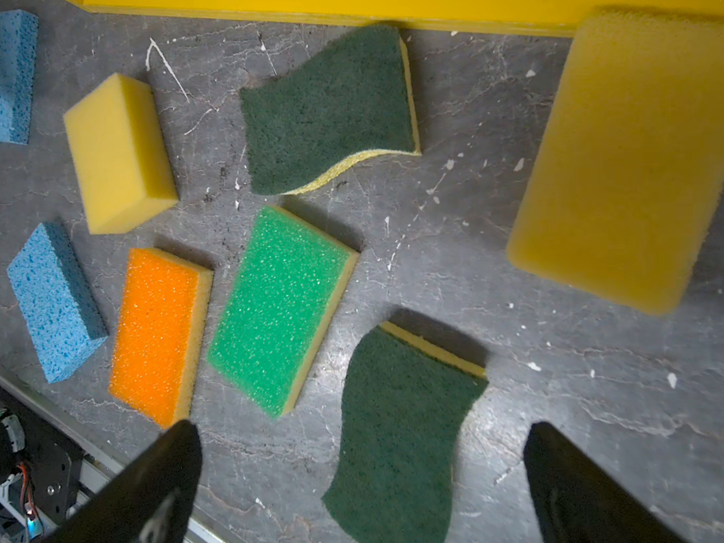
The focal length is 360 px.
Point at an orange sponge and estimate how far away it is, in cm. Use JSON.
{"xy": [161, 334], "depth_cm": 26.8}
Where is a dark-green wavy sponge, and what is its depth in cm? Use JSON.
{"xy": [400, 428], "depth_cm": 19.2}
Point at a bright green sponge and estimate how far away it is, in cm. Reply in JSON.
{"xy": [283, 308], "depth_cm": 22.6}
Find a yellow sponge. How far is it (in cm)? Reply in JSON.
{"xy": [639, 156], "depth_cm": 15.1}
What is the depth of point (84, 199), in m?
0.29
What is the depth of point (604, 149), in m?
0.16
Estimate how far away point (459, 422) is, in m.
0.18
